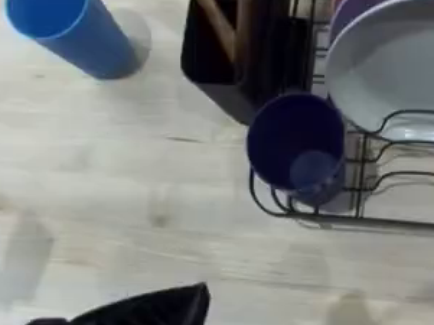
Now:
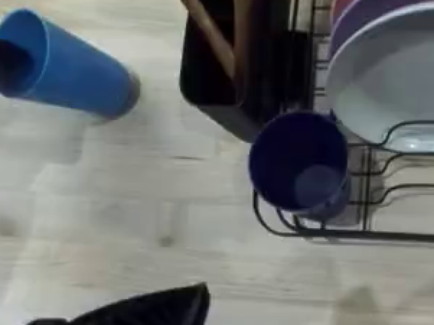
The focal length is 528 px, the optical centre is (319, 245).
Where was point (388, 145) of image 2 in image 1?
[383, 133]
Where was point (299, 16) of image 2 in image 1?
[299, 4]
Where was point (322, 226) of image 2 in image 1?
[315, 210]
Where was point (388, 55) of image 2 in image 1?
[388, 42]
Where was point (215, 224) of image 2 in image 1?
[209, 206]
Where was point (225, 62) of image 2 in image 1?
[226, 43]
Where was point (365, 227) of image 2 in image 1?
[358, 213]
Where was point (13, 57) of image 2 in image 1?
moved
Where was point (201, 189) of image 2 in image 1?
[196, 171]
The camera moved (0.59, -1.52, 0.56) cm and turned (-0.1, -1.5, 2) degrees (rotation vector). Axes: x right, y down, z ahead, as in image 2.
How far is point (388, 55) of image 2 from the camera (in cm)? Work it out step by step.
In image 1: (388, 42)
Lens distortion: small
Corrected for the turn = (388, 42) rotated by (0.1, 1.5, -2) degrees = (395, 38)
Parallax in y = 38 - 55 = -17 px
Pixels from centre = 38 - 245 = -207 px
Depth = (focal length * move down - pixels from centre * move ahead) / parallax = (528 * (-1.52) - (-207) * 0.56) / (-17) = (-802.56 - (-115.92)) / (-17) = -686.64 / (-17) = 40.4 cm
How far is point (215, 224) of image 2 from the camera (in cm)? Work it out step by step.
In image 1: (209, 206)
Lens distortion: small
Corrected for the turn = (209, 206) rotated by (0.1, 1.5, -2) degrees = (222, 209)
Parallax in y = 209 - 224 = -15 px
Pixels from centre = 209 - 245 = -36 px
Depth = (focal length * move down - pixels from centre * move ahead) / parallax = (528 * (-1.52) - (-36) * 0.56) / (-15) = (-802.56 - (-20.16)) / (-15) = -782.4 / (-15) = 52.2 cm
